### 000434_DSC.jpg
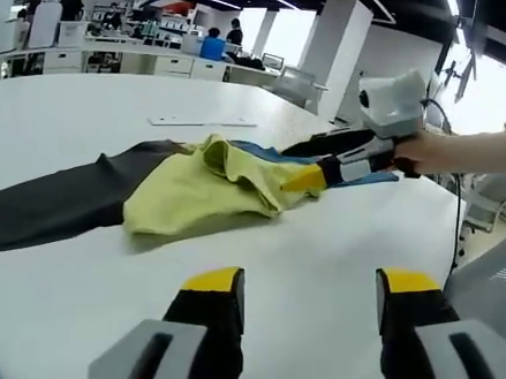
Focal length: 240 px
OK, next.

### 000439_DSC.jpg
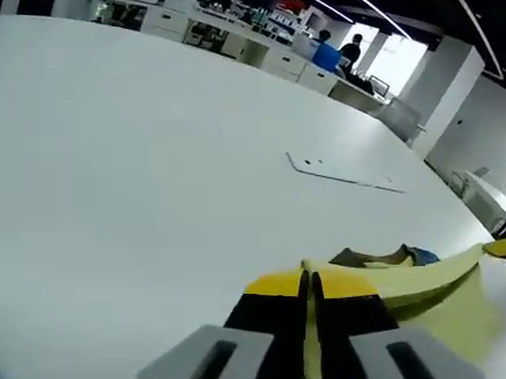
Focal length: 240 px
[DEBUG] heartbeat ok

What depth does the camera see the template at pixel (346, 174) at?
40.2 centimetres
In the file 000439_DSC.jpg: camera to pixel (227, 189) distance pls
26.1 centimetres
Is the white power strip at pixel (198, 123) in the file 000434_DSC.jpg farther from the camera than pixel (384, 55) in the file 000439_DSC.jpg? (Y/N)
N
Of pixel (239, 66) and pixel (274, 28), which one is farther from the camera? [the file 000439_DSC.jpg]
pixel (274, 28)
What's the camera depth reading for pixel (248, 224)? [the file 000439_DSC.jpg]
23.4 centimetres
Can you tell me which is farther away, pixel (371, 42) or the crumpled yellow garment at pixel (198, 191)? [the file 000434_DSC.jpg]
pixel (371, 42)
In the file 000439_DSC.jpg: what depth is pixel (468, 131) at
325.8 centimetres
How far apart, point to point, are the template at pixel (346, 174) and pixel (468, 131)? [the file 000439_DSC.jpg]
501.8 centimetres
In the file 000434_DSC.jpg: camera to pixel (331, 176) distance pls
27.4 centimetres
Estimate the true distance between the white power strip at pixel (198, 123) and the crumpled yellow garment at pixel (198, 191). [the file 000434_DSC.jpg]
29.3 centimetres
